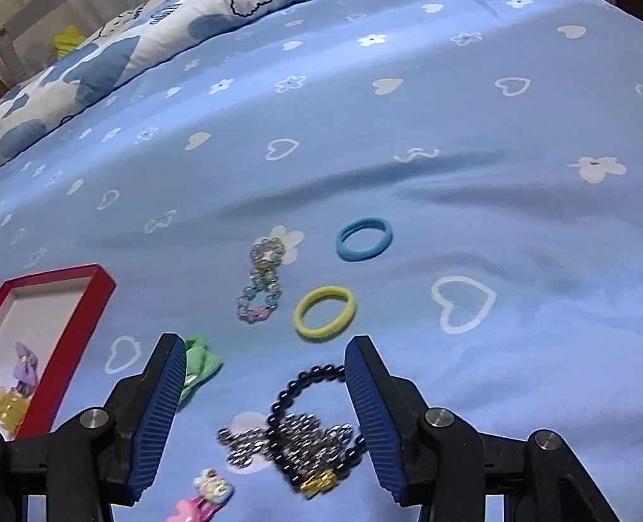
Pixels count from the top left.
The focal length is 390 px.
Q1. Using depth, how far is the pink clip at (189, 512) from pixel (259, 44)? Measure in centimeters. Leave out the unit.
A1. 71.8

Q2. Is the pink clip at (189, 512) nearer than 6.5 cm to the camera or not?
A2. no

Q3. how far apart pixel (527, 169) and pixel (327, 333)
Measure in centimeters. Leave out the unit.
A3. 18.1

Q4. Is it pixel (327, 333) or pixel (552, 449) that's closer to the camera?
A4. pixel (552, 449)

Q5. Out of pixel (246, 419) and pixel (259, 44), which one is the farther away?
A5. pixel (259, 44)

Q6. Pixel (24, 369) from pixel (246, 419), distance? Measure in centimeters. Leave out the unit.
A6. 23.2

